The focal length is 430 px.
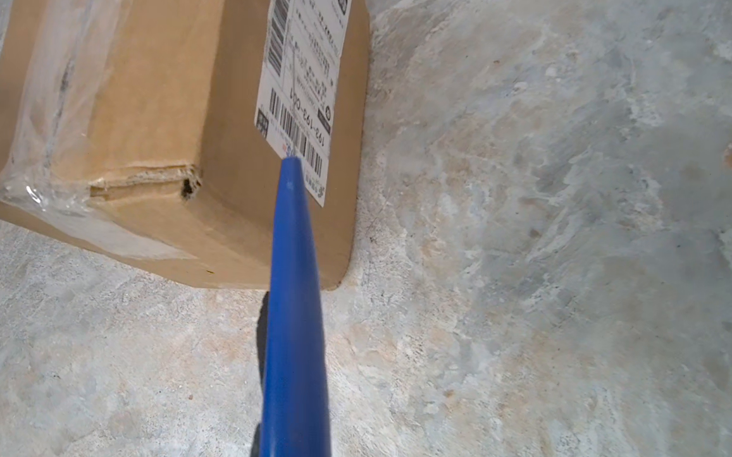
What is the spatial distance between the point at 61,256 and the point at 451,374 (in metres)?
0.350

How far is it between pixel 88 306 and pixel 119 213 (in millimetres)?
242

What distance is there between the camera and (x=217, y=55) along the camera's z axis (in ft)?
0.469

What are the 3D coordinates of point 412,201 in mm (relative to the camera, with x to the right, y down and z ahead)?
(25, -13, 278)

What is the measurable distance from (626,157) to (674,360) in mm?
97

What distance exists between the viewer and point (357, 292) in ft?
0.885

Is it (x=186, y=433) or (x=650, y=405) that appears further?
(x=186, y=433)

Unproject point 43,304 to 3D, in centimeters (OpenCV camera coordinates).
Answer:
(-29.8, 6.4, 34.2)

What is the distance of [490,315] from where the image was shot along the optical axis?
0.247 meters

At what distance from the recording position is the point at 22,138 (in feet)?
0.513

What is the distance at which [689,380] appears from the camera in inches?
8.60

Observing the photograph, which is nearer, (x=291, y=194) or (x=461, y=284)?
(x=291, y=194)

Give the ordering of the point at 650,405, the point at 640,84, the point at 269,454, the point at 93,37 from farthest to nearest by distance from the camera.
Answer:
the point at 640,84, the point at 650,405, the point at 93,37, the point at 269,454

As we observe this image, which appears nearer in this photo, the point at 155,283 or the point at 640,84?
the point at 640,84

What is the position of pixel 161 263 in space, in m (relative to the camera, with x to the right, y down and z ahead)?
(-0.115, 0.018, 0.221)

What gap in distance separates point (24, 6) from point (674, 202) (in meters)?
0.318

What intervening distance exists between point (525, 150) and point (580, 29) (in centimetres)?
7.0

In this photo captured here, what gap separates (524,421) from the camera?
22.7 cm

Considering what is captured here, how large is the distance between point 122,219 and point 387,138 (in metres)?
0.184

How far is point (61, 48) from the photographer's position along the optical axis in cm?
16.3

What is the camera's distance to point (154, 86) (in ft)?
0.471

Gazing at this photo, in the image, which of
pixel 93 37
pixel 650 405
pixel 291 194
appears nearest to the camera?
pixel 291 194

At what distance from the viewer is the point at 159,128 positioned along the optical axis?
0.138 m
